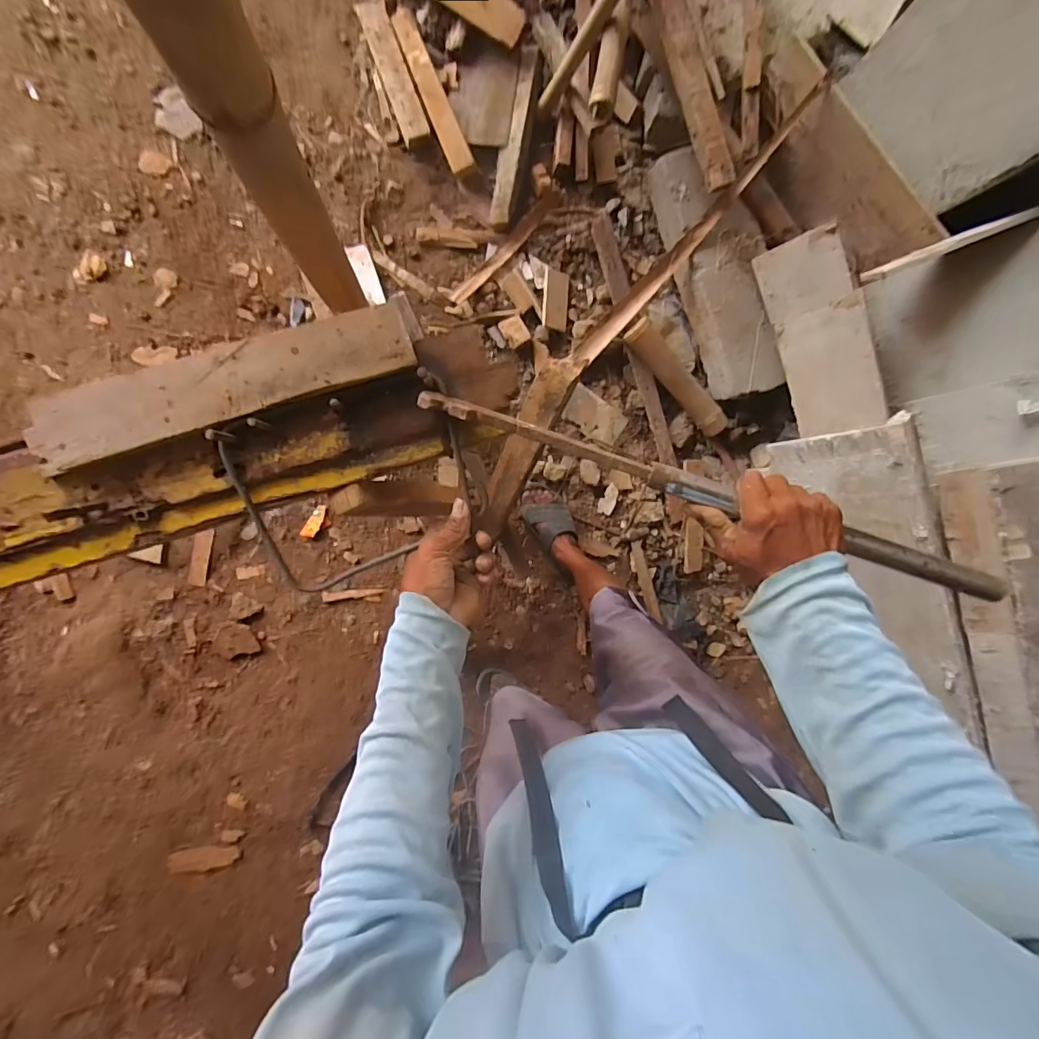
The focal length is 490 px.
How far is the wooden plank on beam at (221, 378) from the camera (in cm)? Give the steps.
Edge pixels: (26, 442), (410, 326)
Real size ~ 35.0 cm
Size in pixels = sqrt((410 - 26)**2 + (442 - 326)**2) = 401 px
Distance = focal length * real size / size in pixels = 490 * 35.0 / 401 = 42.8 cm
